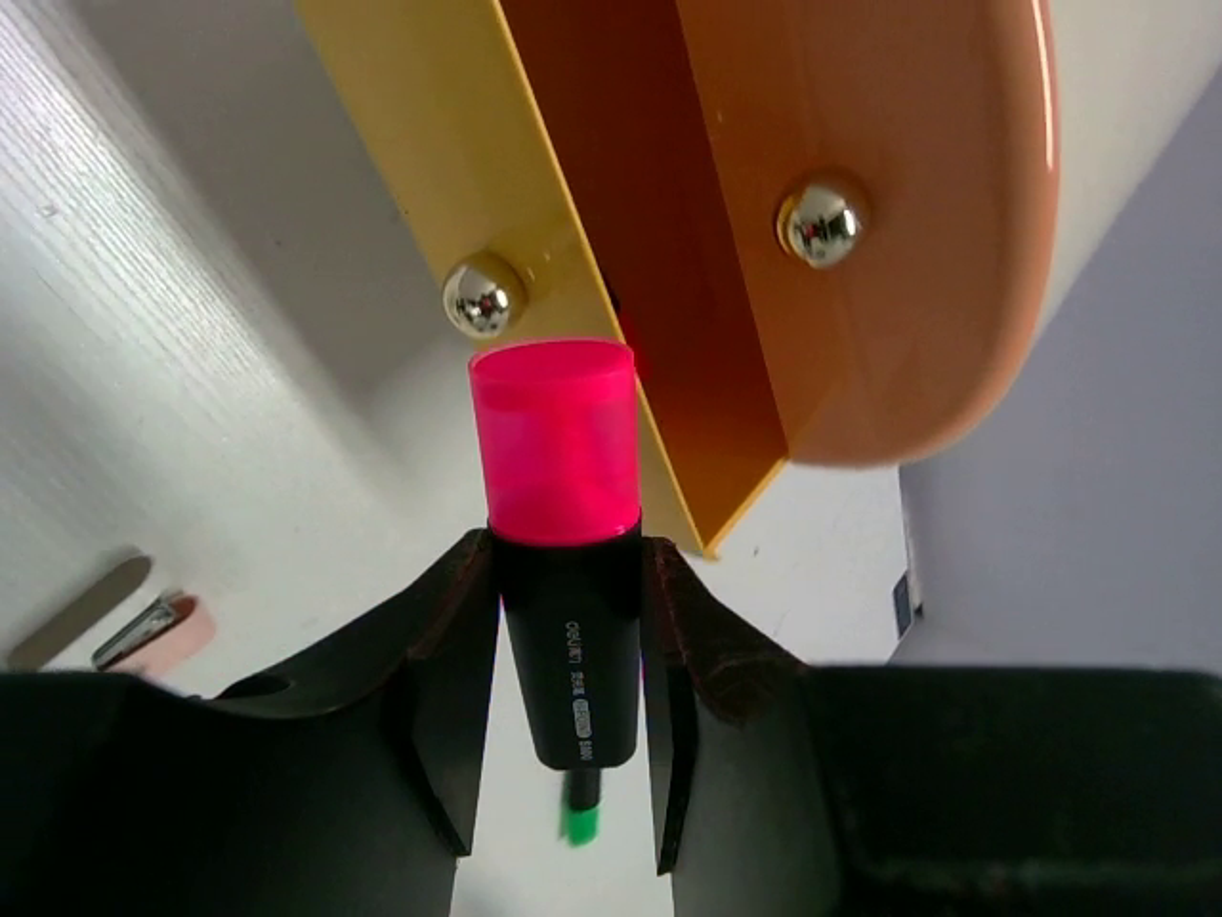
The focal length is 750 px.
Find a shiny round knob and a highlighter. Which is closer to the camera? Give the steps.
Shiny round knob: at (482, 291), depth ≈ 19.9 cm
Highlighter: at (554, 400), depth ≈ 11.8 cm
Comparison: 11.8 < 19.9
Answer: highlighter
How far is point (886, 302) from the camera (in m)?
0.190
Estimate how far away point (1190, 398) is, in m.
0.547
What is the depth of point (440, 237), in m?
0.213
